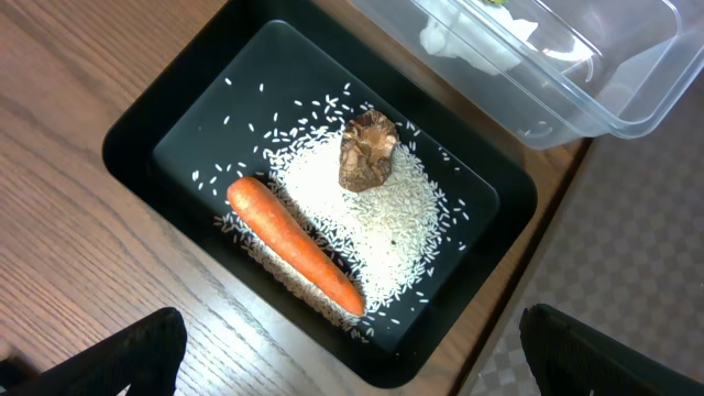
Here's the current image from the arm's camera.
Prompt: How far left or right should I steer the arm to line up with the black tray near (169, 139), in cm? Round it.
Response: left 15

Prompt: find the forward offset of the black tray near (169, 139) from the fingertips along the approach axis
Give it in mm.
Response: 204

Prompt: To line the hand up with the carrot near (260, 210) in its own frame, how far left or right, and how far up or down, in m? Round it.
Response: left 0.07 and down 0.05

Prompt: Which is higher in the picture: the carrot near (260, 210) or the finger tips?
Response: the carrot near (260, 210)

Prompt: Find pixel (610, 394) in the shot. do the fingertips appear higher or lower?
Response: higher

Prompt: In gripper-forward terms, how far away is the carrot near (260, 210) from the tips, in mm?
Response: 152

